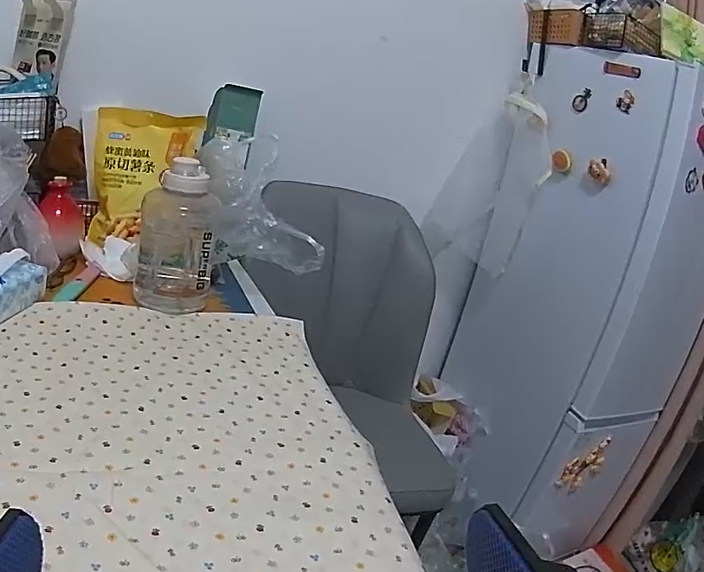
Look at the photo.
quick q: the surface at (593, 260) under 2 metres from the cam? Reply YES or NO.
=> YES
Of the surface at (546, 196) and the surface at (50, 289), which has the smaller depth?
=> surface at (50, 289)
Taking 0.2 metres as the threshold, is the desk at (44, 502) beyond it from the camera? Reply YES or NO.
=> YES
